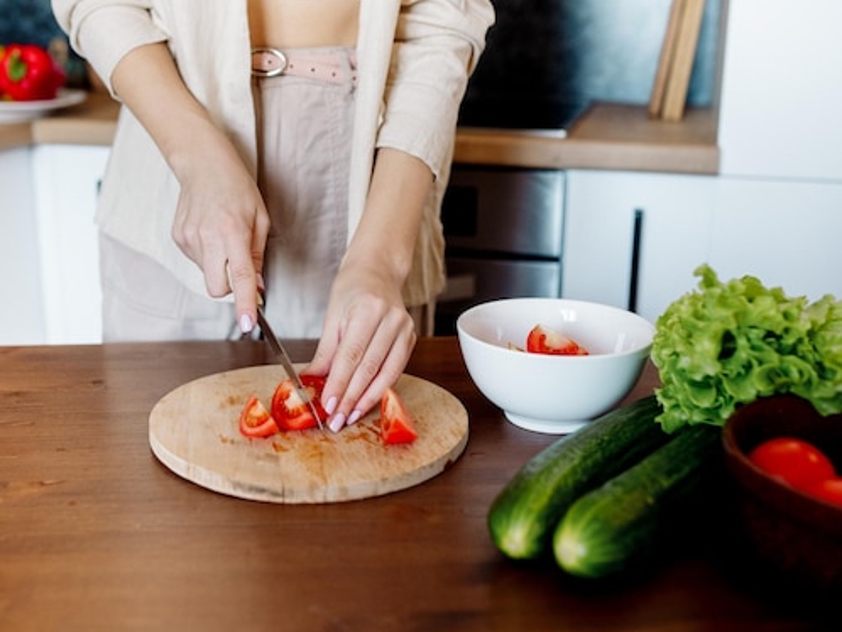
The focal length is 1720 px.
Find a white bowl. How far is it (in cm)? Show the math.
Position in the image: (553, 374)
Opposite edges: (464, 355), (643, 364)
Size in pixels = √((643 - 464)² + (364 - 355)²) = 179 px
Real size ≈ 14.9 cm
Depth = focal length × real size / size in pixels = 1720 × 14.9 / 179 = 143.2 cm
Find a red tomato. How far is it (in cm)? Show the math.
Position in the image: (792, 462)
Opposite edges: (751, 452), (834, 472)
Size in pixels = √((834 - 751)² + (472 - 452)²) = 85 px
Real size ≈ 5.9 cm
Depth = focal length × real size / size in pixels = 1720 × 5.9 / 85 = 119.4 cm
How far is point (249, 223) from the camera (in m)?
1.539
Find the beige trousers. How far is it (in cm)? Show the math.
Position in the image: (293, 225)
Opposite edges: (144, 340), (350, 53)
Size in pixels = √((350 - 144)² + (340 - 53)²) = 353 px
Real size ≈ 37.9 cm
Depth = focal length × real size / size in pixels = 1720 × 37.9 / 353 = 184.7 cm
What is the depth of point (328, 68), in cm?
179.6
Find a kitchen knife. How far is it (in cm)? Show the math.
Position in the image: (288, 365)
Opposite edges: (256, 310), (322, 428)
Size in pixels = √((322 - 256)² + (428 - 310)²) = 135 px
Real size ≈ 11.5 cm
Depth = focal length × real size / size in pixels = 1720 × 11.5 / 135 = 146.5 cm
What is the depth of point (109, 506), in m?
1.296
